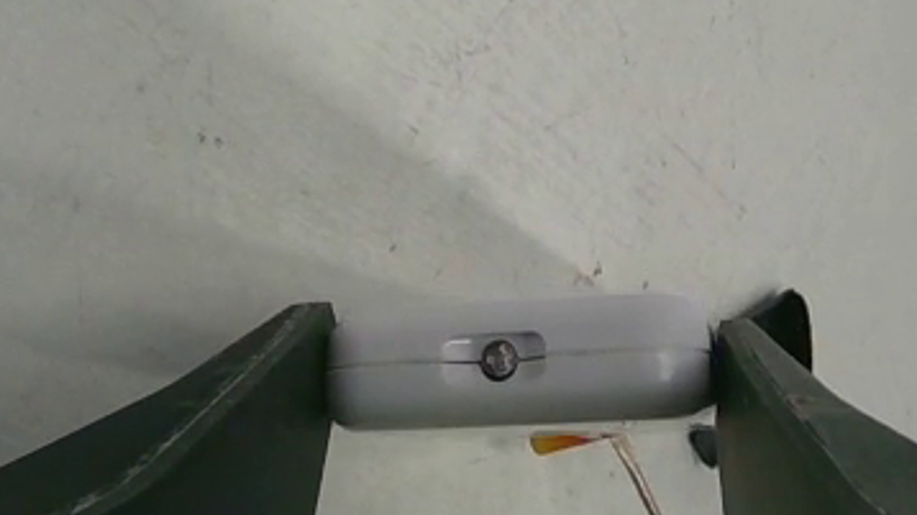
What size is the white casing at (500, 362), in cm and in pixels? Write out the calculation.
Actual size ≈ 5.1 cm
Opposite edges: (330, 369), (711, 354)
Size in pixels = √((711 - 330)² + (369 - 354)²) = 381 px
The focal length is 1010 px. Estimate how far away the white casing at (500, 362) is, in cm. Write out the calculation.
Depth = focal length × actual size / size in pixels = 1010 × 5.1 / 381 = 13.5 cm
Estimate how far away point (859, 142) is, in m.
0.399
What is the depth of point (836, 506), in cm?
8.1
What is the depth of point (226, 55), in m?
0.186
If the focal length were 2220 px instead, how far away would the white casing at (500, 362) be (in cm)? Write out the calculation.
Depth = focal length × actual size / size in pixels = 2220 × 5.1 / 381 = 29.7 cm
